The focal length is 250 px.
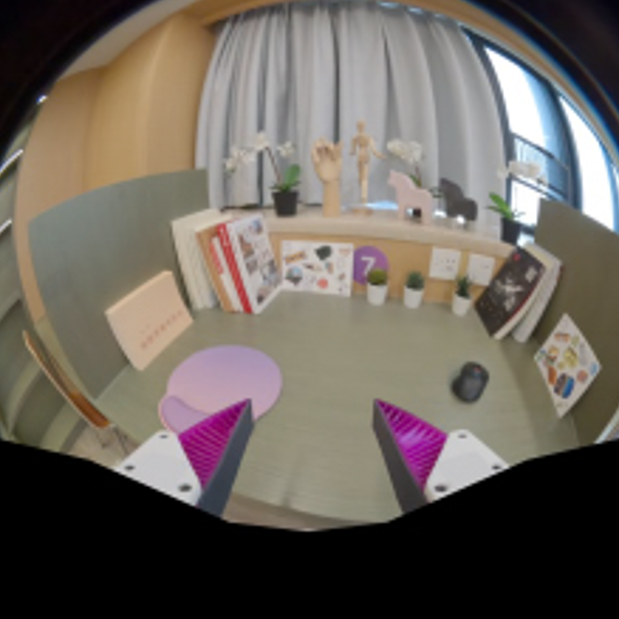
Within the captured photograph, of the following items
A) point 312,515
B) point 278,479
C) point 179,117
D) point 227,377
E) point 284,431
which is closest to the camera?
point 312,515

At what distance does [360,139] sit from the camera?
0.65 metres

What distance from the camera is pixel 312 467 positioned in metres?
0.29

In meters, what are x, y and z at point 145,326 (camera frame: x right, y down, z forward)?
(-0.374, 0.040, 0.474)

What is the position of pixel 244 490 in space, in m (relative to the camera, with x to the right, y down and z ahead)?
(-0.087, 0.244, 0.257)

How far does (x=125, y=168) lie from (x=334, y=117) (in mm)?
890

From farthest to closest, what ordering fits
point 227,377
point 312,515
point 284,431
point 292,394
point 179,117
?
point 179,117 > point 227,377 > point 292,394 > point 284,431 > point 312,515

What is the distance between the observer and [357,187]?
882 mm

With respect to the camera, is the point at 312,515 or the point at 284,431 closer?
the point at 312,515

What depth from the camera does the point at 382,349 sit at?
50.9cm

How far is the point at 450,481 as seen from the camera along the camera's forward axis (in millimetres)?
59

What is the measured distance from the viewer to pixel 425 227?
0.61 meters

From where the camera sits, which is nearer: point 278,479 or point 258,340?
point 278,479

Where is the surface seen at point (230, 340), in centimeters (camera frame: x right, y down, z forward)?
(-18.4, 7.2, 55.3)

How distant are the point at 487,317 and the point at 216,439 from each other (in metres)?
0.70

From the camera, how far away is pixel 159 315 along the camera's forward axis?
1.695 ft

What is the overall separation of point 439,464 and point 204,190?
81.9 cm

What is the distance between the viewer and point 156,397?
1.284ft

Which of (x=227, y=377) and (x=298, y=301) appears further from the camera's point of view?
(x=298, y=301)

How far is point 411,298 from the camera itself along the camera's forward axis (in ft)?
2.09

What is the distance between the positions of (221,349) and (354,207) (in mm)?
625

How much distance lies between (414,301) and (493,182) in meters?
0.71

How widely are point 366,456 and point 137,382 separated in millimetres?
469
